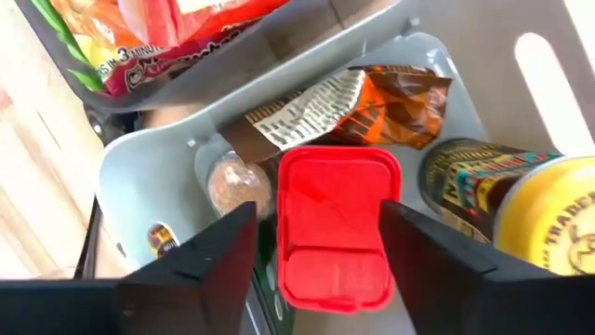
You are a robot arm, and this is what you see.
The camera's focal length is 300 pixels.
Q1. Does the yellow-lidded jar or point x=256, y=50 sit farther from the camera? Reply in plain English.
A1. Looking at the yellow-lidded jar and point x=256, y=50, the one further back is point x=256, y=50.

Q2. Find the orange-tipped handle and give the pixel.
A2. I don't see any orange-tipped handle in this image.

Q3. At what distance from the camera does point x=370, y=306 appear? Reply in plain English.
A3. Along the camera's viewing axis, point x=370, y=306 is 118 mm out.

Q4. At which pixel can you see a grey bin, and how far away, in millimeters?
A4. x=139, y=178, 148 mm

